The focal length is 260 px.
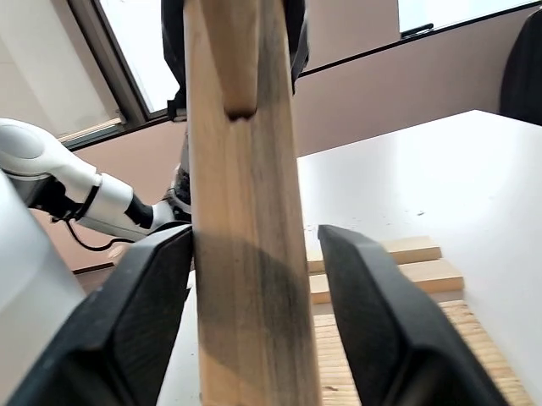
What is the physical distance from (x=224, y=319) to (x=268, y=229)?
0.114ft

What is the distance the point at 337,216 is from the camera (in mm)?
510

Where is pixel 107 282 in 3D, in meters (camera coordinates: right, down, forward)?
(-0.039, 0.016, 0.065)

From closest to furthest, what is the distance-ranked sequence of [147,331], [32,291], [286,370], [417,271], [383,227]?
[147,331] < [286,370] < [32,291] < [417,271] < [383,227]

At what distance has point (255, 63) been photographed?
0.324 feet

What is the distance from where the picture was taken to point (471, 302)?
11.32 inches

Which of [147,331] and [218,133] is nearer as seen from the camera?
[147,331]

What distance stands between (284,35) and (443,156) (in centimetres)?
63.7

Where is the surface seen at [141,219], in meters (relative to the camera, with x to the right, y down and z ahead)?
(-0.180, 0.003, 0.380)

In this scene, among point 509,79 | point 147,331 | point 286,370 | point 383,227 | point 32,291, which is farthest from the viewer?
point 509,79

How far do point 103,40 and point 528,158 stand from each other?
1776 millimetres

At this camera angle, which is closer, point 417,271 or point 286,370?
point 286,370

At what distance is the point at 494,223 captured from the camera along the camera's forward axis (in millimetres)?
375

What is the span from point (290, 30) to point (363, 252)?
0.119 meters

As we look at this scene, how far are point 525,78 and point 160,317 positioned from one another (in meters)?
1.558

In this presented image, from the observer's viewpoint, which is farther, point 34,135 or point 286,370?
point 34,135

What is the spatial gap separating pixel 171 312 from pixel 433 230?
436mm

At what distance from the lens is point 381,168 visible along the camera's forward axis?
2.073 ft

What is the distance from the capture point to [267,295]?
0.089 m

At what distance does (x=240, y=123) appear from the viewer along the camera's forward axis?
0.100 metres

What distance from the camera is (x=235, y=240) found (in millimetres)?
93

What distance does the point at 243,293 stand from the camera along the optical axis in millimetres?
90

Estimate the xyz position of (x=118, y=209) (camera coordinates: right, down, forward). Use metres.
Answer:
(-0.201, -0.012, 0.357)
